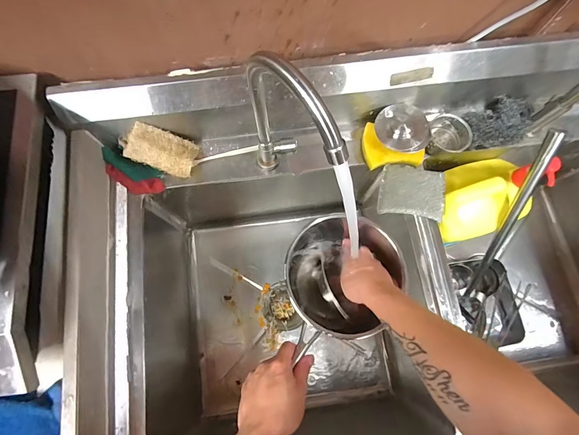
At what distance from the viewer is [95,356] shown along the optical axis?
0.466 meters

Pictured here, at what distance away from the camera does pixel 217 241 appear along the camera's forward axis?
0.820 meters

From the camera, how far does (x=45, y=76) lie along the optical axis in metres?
0.465

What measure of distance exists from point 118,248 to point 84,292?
0.314 feet

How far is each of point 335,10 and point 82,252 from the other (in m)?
0.493

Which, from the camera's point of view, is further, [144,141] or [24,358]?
[144,141]

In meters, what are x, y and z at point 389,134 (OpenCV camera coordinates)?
(0.170, -0.140, 0.551)

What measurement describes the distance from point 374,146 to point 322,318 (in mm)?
318

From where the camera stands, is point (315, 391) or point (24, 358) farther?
point (315, 391)

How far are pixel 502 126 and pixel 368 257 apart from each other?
1.096 feet

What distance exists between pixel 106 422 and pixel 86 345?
4.84 inches

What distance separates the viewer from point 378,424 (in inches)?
27.92

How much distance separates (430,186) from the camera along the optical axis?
1.819ft

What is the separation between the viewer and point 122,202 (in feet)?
1.844

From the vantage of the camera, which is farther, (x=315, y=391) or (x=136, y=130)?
(x=315, y=391)

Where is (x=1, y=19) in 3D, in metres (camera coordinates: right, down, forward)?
(-0.353, -0.243, 0.398)

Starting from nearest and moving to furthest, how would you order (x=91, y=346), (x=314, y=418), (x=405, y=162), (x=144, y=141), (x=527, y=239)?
(x=91, y=346) < (x=144, y=141) < (x=405, y=162) < (x=314, y=418) < (x=527, y=239)

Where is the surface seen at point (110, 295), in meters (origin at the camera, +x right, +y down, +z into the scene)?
(-0.283, 0.123, 0.513)

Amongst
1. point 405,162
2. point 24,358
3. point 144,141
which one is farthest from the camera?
point 405,162

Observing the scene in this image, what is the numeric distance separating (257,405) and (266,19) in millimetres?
496

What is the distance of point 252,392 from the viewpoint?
412mm

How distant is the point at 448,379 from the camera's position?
329 mm

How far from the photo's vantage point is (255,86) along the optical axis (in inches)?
15.17
